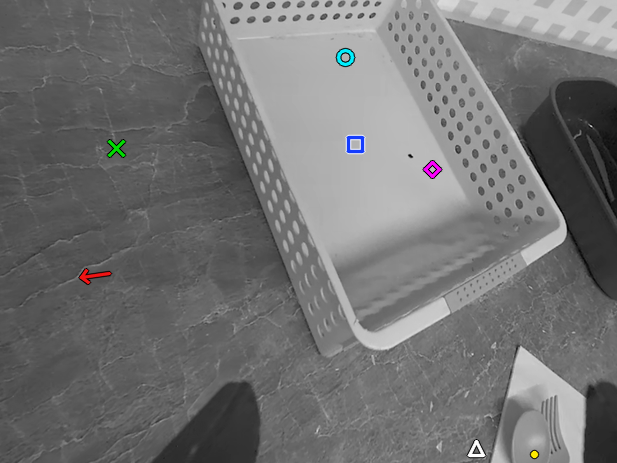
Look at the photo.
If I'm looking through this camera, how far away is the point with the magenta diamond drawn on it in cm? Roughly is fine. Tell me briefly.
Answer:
Roughly 44 centimetres from the viewpoint.
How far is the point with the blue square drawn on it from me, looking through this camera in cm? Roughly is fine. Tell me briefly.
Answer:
42 centimetres.
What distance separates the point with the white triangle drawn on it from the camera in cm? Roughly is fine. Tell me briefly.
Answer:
Somewhere near 36 centimetres.
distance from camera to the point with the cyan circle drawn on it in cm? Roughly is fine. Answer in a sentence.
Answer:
I'd estimate 46 centimetres.
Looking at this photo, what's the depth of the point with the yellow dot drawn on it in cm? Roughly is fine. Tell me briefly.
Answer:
35 centimetres, roughly.
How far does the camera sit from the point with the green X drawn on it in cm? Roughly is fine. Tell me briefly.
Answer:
About 37 centimetres from the camera.
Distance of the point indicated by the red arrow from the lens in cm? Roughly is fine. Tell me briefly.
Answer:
Depth: 33 centimetres.
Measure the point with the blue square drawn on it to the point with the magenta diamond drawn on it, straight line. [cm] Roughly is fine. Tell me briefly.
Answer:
8 centimetres or so.
